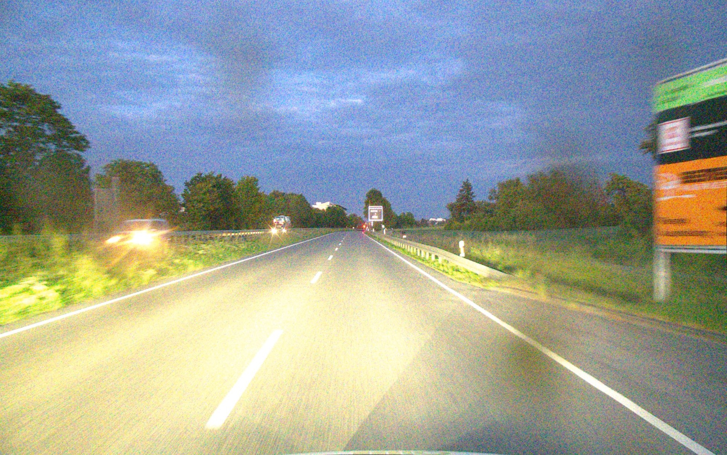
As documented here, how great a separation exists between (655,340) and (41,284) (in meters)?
9.90

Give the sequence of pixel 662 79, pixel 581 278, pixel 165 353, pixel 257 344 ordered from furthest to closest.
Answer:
pixel 581 278 > pixel 662 79 > pixel 257 344 > pixel 165 353

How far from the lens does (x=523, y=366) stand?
683 cm

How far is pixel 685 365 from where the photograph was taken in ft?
22.6

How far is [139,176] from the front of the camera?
80.0m

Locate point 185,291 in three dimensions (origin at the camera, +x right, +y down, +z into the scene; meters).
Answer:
(-4.15, 1.46, 13.78)

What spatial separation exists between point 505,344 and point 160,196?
252ft

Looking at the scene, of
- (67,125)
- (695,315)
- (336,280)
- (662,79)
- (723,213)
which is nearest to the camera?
(695,315)

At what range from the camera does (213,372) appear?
636cm

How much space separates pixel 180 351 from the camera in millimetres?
7378

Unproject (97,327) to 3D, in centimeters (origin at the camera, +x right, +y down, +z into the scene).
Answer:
(-399, 145, 895)

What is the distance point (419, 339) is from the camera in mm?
8354

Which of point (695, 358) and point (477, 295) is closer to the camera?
point (695, 358)

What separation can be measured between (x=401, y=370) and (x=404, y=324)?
119 inches

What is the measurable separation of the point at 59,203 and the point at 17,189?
3459 millimetres

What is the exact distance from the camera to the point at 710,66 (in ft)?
32.8

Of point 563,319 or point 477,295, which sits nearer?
point 563,319

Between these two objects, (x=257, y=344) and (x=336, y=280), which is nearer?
(x=257, y=344)

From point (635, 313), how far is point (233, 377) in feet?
22.9

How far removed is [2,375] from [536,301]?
31.7 feet

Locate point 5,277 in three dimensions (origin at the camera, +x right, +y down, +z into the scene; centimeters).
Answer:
(-652, 91, 1095)

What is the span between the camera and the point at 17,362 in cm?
669

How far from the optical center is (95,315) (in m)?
10.1
